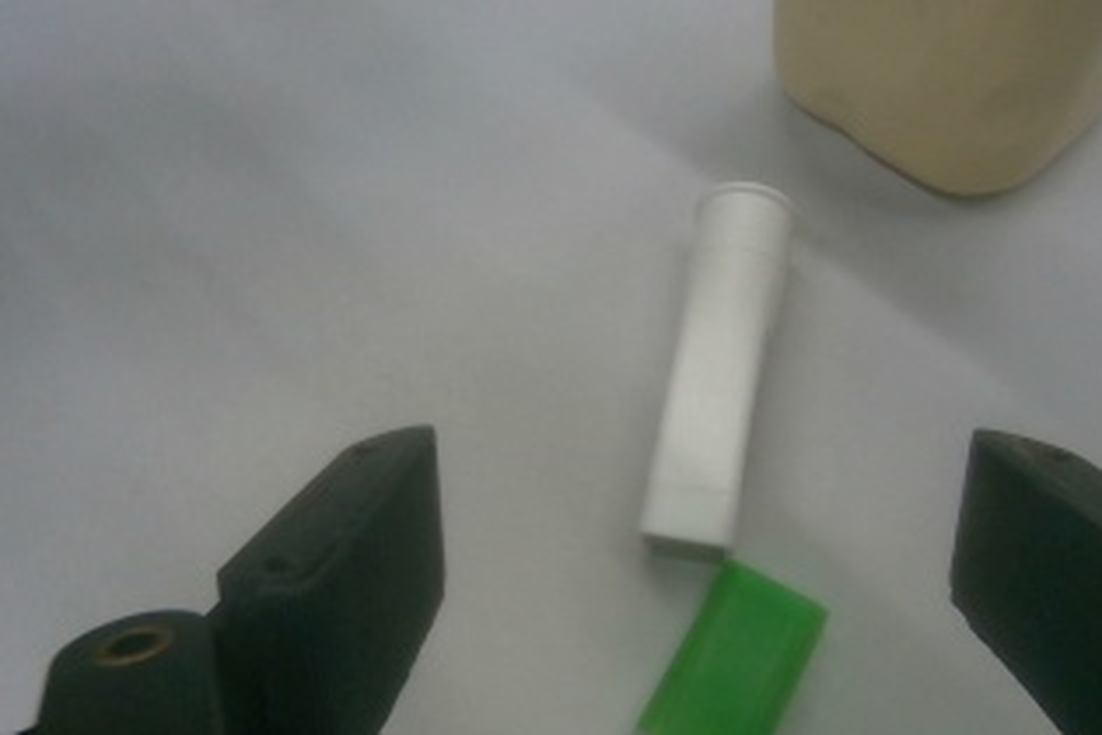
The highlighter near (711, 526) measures 1.9 centimeters across.
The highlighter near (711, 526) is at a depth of 15.6 centimeters.
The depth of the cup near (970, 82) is 17.0 centimeters.
